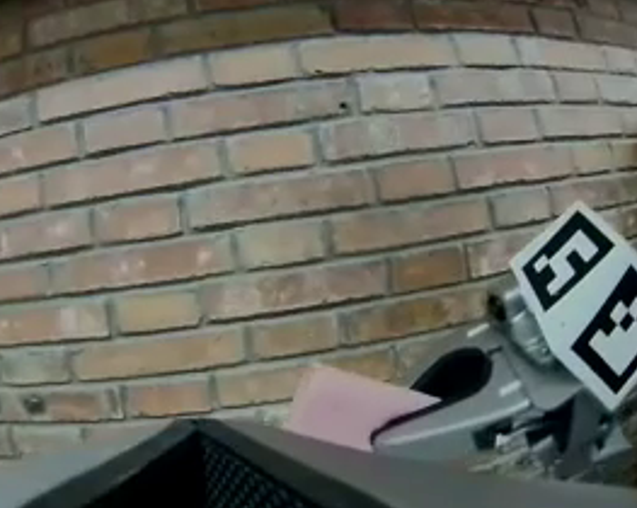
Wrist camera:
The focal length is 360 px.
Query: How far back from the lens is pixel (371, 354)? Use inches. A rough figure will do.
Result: About 20 inches from the camera.
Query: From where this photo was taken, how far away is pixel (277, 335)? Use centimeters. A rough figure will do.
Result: Around 46 centimeters.
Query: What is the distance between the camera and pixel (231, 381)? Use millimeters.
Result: Depth: 450 millimeters.
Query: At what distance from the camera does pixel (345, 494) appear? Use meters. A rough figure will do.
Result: Maybe 0.07 meters.
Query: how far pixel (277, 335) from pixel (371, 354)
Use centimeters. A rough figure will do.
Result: Best guess: 13 centimeters.
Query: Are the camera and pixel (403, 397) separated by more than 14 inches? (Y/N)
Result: N
